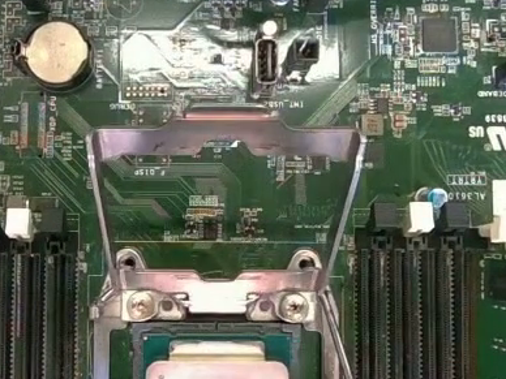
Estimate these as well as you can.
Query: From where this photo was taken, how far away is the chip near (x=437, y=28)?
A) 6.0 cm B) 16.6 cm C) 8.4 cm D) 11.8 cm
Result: B
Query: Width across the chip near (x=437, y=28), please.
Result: 1.1 cm
